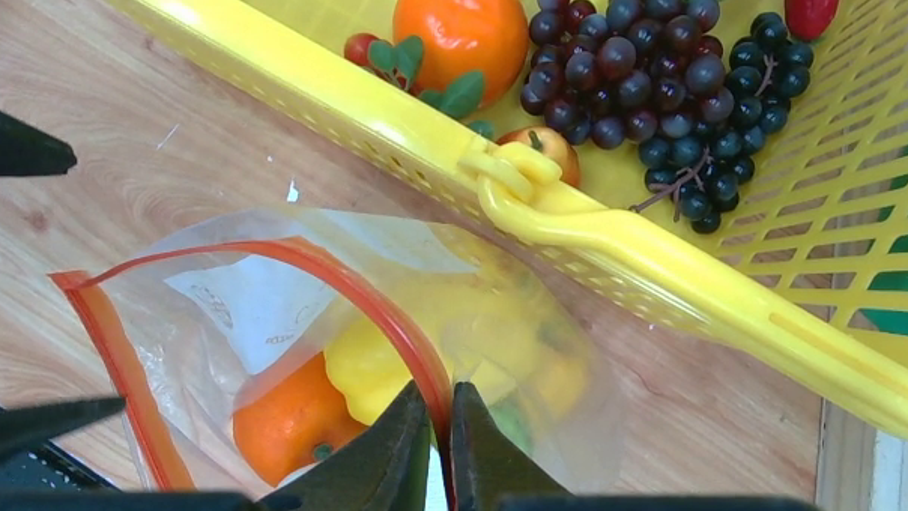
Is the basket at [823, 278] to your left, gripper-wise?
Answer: nope
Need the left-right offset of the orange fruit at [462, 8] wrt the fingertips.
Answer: right: 4 mm
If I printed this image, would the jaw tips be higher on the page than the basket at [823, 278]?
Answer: nope
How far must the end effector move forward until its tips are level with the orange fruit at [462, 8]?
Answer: 263 mm
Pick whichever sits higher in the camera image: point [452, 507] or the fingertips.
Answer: the fingertips
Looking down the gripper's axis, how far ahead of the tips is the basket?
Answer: 90 mm
